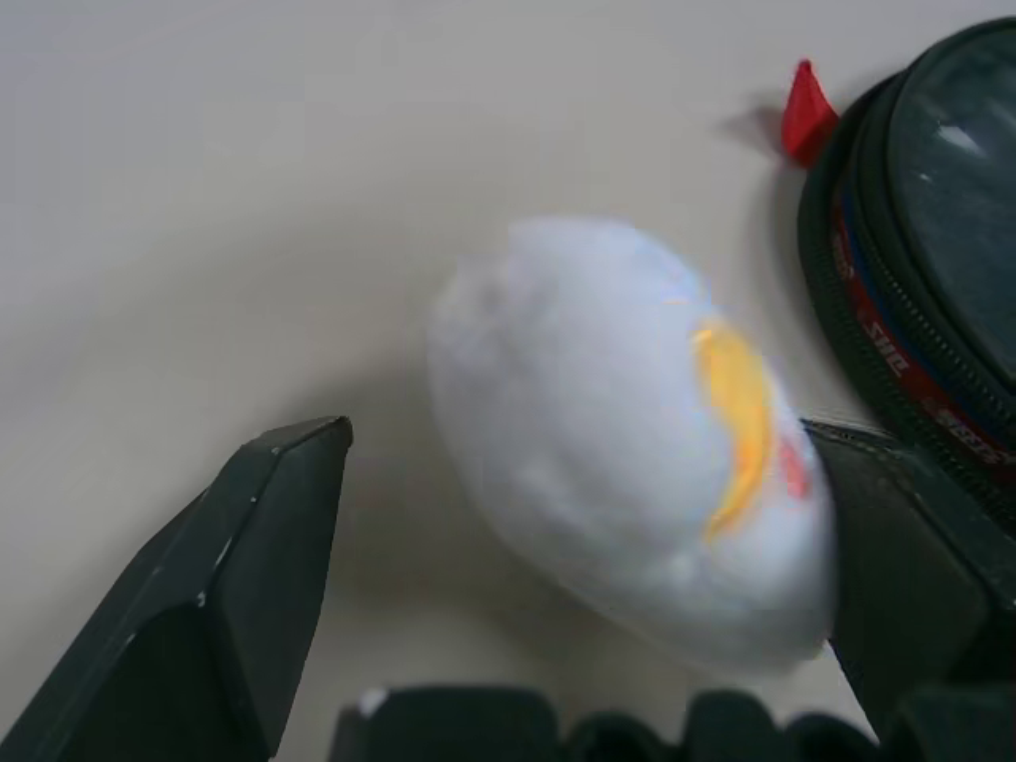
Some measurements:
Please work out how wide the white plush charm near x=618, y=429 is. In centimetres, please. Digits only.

4.1

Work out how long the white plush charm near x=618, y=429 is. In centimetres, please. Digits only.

6.7

